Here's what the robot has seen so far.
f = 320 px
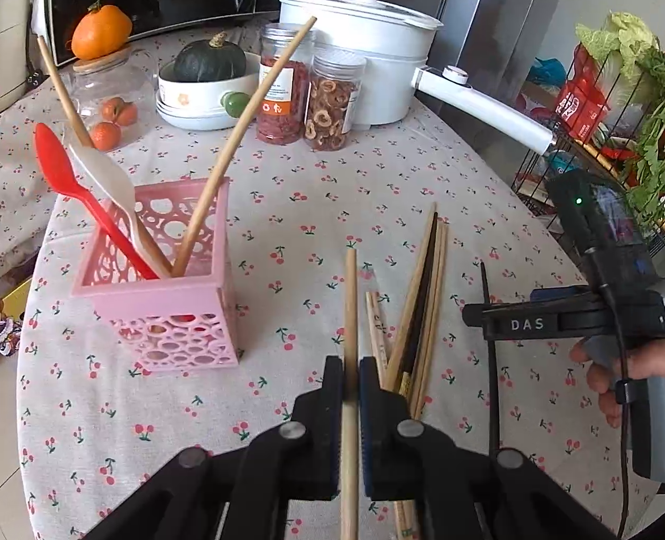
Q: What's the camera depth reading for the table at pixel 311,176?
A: About 13.5 in.
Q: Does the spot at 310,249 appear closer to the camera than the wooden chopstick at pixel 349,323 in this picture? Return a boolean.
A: False
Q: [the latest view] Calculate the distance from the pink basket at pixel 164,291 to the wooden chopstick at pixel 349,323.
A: Around 3.4 in, point to point.
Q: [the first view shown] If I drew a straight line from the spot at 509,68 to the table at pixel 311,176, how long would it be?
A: Close to 35.6 in.
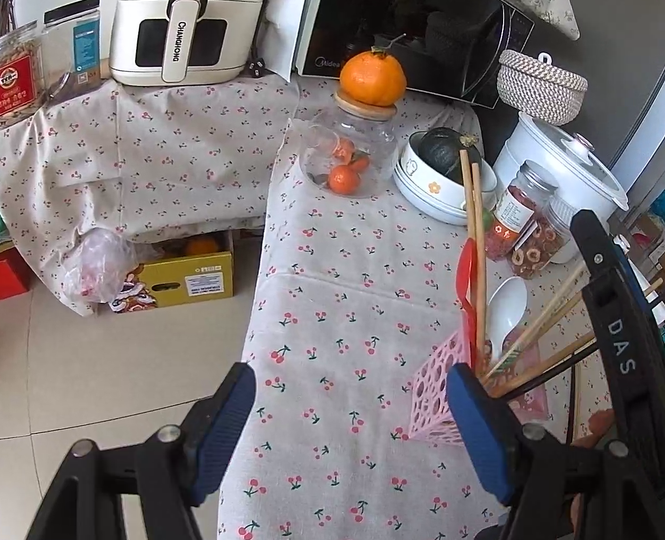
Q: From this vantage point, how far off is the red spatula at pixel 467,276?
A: 7.3 in or so.
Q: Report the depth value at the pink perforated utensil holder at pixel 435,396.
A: 8.9 in from the camera.
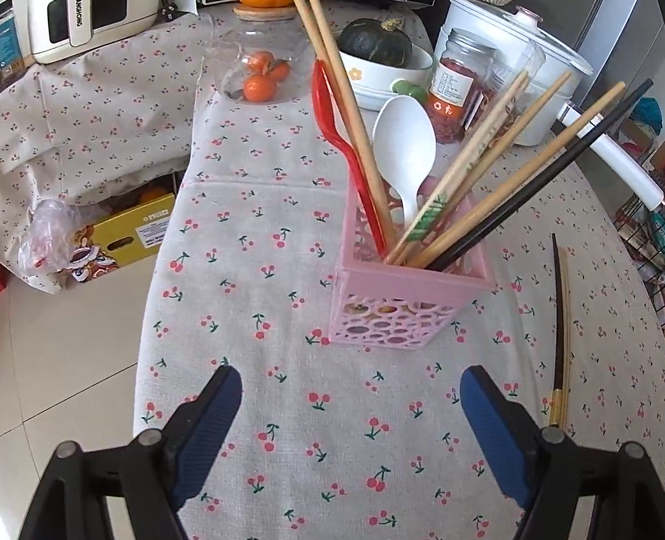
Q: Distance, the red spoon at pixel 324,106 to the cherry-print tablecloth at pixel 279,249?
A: The distance is about 5.3 in.
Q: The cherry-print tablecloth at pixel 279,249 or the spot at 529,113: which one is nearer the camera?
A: The spot at 529,113 is closer to the camera.
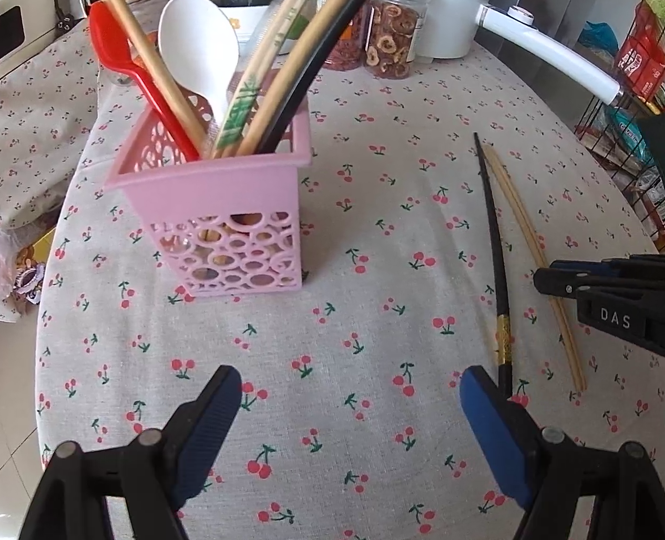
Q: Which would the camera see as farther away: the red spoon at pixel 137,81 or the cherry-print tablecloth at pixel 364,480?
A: It's the cherry-print tablecloth.
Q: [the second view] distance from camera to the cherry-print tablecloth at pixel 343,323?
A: Close to 12.0 in.
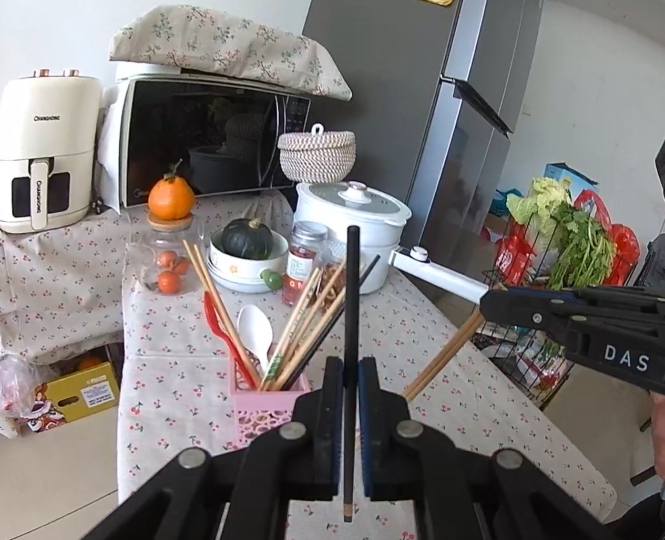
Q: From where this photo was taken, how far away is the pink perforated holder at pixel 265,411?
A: 11.4 in, roughly.
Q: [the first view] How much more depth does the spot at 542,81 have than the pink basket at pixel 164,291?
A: Estimated 64.3 in.
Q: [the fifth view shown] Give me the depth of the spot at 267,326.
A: Approximately 12.8 in.
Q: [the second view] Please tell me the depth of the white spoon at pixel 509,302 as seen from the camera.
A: 8.0 in or so.
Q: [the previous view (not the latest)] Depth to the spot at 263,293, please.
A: About 7.2 in.
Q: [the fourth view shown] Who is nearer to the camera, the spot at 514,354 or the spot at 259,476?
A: Looks like the spot at 259,476.
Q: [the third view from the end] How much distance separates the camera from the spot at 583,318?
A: It's 10.3 in away.
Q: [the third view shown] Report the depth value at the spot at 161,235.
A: The camera is 22.0 in from the spot at 161,235.
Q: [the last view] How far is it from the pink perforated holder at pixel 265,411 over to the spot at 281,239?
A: 15.5 in
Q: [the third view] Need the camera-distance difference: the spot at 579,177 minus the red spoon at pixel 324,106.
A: 10.5 in farther.
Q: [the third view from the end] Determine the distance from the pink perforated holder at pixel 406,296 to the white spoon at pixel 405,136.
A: 3.3 in
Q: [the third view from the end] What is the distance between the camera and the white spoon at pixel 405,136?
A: The depth is 6.2 in.
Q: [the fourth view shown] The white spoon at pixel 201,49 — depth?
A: Somewhere near 4.5 in.
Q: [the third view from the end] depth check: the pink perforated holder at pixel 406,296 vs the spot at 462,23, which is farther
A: It would be the spot at 462,23.
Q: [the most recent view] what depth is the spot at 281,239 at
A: 24.8 in from the camera.
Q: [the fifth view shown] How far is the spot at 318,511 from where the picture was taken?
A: Roughly 10.2 in.
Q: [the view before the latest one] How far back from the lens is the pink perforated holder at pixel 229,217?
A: Close to 4.9 in.
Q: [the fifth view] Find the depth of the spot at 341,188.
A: 26.5 in, roughly.
